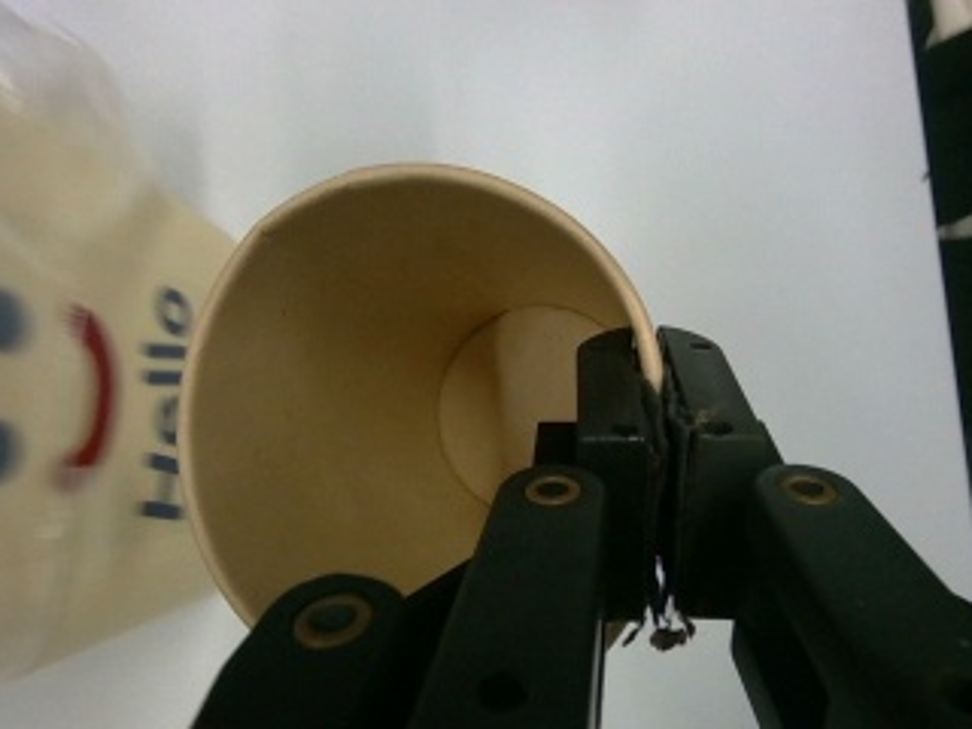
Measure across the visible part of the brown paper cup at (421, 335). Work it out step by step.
Physical span ≈ 7.1 cm
Edge pixels: (200, 539), (558, 210)
Span in pixels = √((558 − 200)² + (539 − 210)²) = 486 px
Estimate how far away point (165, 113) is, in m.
0.260
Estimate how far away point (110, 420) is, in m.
0.168
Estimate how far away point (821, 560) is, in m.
0.061
